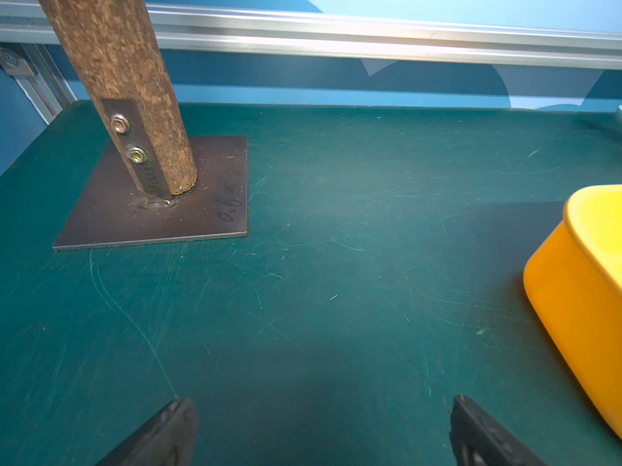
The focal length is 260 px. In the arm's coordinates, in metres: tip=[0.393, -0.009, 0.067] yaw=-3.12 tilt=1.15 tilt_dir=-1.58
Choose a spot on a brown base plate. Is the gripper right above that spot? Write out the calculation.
Brown base plate: pixel (113, 219)
Spot straight below the gripper: (317, 420)
Error right in the image: about -0.165 m
Error up in the image: about 0.129 m
Image right, in the arm's axes = (cos(yaw), sin(yaw)) = (cos(-3.12), sin(-3.12)) = (-1.000, -0.022)
Image up, in the arm's axes = (-sin(yaw), cos(yaw)) = (0.022, -1.000)
Move = error right * image right + error up * image up = -0.165 * (-1.000, -0.022) + 0.129 * (0.022, -1.000) = (0.168, -0.125) m
New position = tip + move = (0.393, -0.009) + (0.168, -0.125) = (0.561, -0.134) m
Distance to move = sqrt(0.168^2 + (-0.125)^2) = 0.209 m
Lined up (within 0.02 m)? 0.209 >= 0.02, so no
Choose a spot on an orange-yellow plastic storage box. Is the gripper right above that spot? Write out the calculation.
Orange-yellow plastic storage box: pixel (613, 272)
Spot straight below the gripper: (317, 420)
Error right in the image: about 0.145 m
Error up in the image: about 0.051 m
Image right, in the arm's axes = (cos(yaw), sin(yaw)) = (cos(-3.12), sin(-3.12)) = (-1.000, -0.022)
Image up, in the arm's axes = (-sin(yaw), cos(yaw)) = (0.022, -1.000)
Move = error right * image right + error up * image up = 0.145 * (-1.000, -0.022) + 0.051 * (0.022, -1.000) = (-0.144, -0.054) m
New position = tip + move = (0.393, -0.009) + (-0.144, -0.054) = (0.249, -0.063) m
Distance to move = sqrt((-0.144)^2 + (-0.054)^2) = 0.154 m
Lined up (within 0.02 m)? 0.154 >= 0.02, so no
